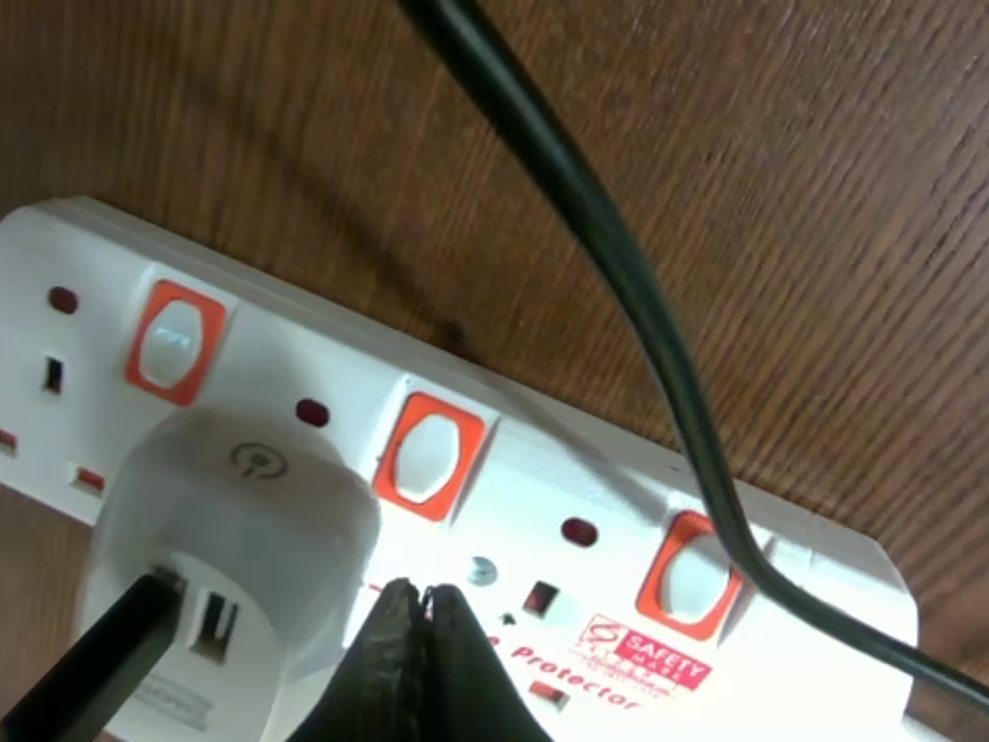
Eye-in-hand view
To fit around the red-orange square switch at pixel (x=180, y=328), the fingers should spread 16 mm.
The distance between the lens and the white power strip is 124 mm.
